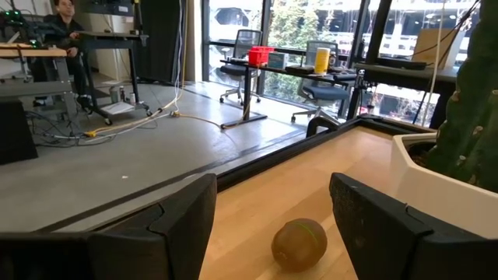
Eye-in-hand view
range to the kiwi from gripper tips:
178 millimetres
